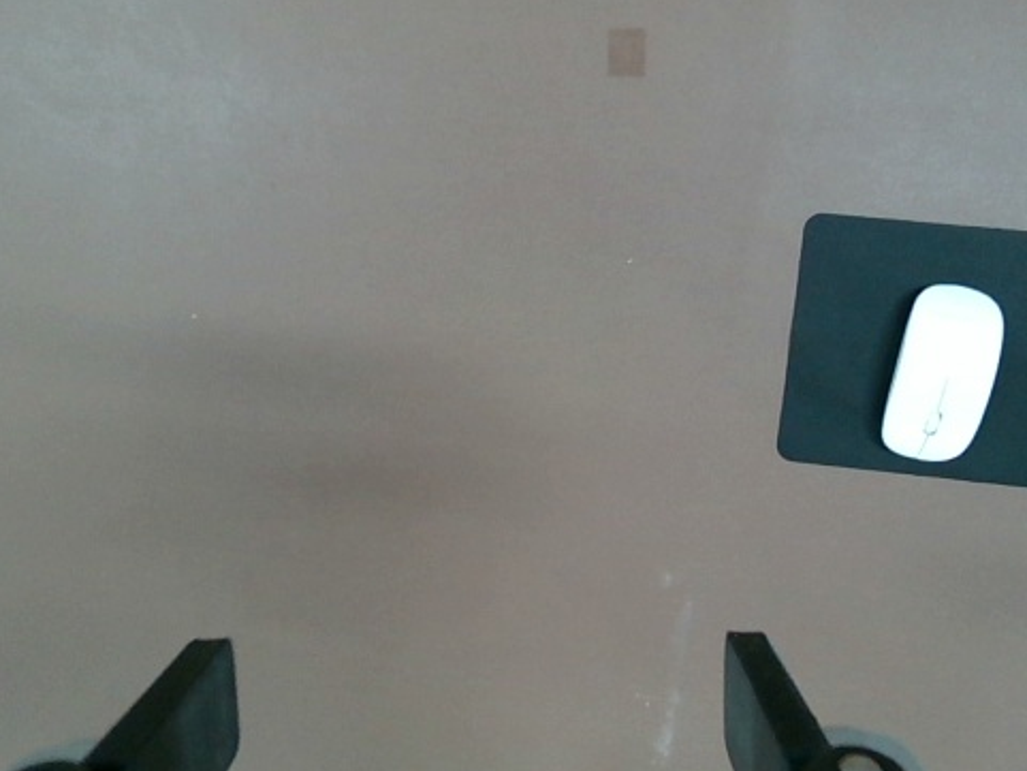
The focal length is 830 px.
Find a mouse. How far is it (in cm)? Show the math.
Pixel: (953, 334)
Endpoints: (923, 459), (966, 287)
Size in the image = sqrt((966 - 923)^2 + (459 - 287)^2) = 177 px
Real size: about 11.0 cm
Distance from the camera = focal length * real size / size in the image = 830 * 11.0 / 177 = 51.6 cm
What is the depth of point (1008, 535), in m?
0.535
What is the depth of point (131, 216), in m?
0.575
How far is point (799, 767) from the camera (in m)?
0.112
